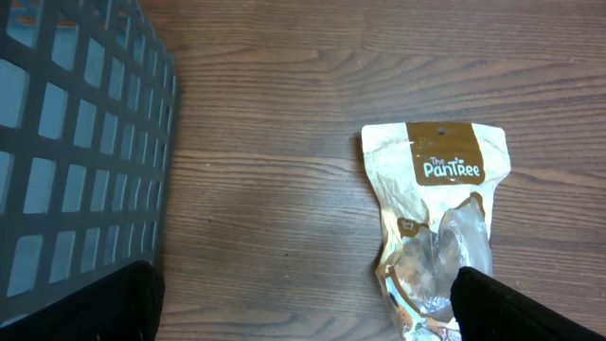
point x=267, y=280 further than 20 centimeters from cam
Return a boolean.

True

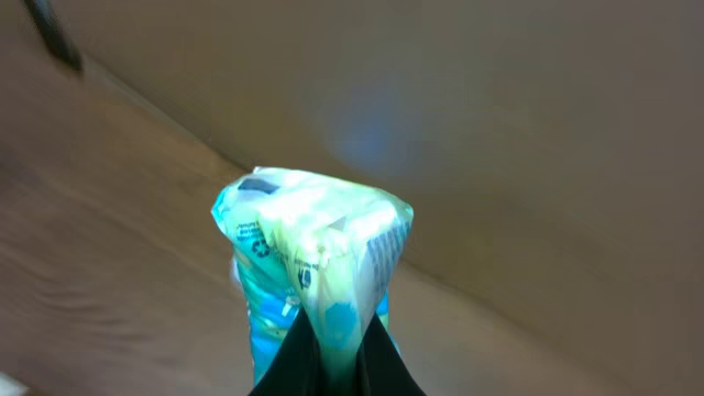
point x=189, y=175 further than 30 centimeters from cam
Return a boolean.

True

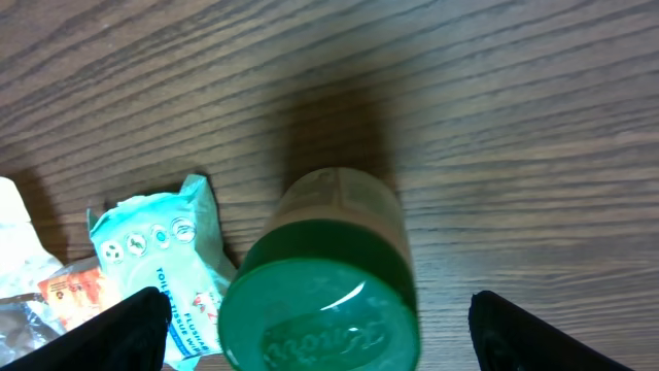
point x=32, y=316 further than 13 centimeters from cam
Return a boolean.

True

